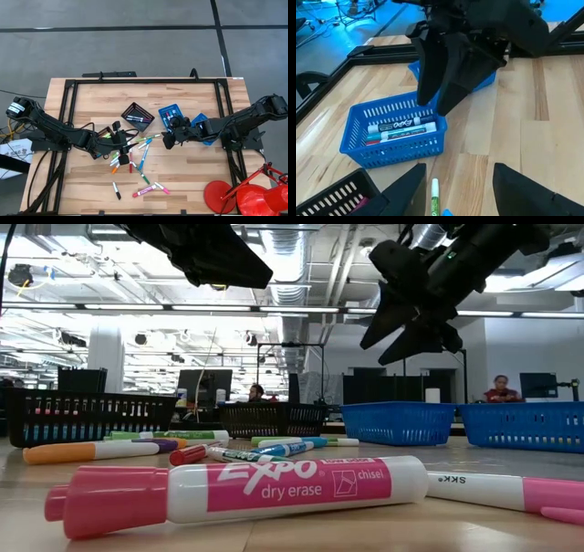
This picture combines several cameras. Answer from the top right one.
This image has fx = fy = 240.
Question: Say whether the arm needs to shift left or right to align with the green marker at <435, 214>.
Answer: left

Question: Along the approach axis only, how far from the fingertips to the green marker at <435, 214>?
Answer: about 138 millimeters

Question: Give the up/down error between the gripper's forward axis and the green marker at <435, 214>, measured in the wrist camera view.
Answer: 132 millimeters down

